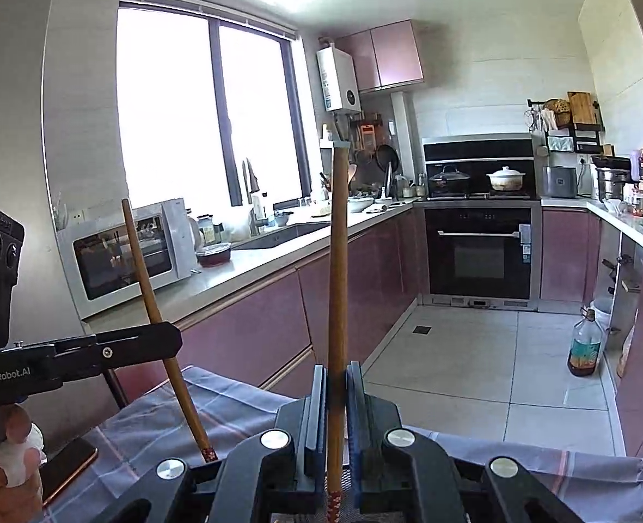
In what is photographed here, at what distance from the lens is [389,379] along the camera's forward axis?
1.64 meters

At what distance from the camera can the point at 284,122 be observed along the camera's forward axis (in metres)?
2.26

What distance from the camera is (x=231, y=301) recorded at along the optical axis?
920 mm

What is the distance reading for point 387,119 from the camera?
105.96 inches

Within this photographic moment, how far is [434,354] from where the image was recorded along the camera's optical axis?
69.89 inches

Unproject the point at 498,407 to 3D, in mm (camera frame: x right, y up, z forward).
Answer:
(799, -640, 1247)

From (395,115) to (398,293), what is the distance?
61.44 inches

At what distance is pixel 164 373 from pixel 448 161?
2424mm

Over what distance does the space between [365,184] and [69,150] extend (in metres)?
2.13

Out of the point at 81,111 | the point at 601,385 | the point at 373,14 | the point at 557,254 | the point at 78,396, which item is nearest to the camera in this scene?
the point at 78,396

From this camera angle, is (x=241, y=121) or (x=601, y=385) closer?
(x=601, y=385)

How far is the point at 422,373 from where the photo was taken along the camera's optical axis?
5.374 feet

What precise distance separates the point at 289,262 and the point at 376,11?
2108mm

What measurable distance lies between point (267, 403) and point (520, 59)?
288.3 cm

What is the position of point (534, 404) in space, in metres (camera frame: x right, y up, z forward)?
(0.969, -0.627, 1.189)

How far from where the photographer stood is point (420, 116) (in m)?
2.57

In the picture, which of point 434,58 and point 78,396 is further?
point 434,58

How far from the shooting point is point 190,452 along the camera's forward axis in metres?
0.37

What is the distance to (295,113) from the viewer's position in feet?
7.57

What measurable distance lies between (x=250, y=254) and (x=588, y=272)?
6.706ft

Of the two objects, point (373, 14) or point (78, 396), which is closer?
point (78, 396)

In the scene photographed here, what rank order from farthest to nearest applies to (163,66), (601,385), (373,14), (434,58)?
(434,58), (373,14), (163,66), (601,385)

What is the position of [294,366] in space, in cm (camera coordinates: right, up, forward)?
(-9.8, -37.9, 116.7)
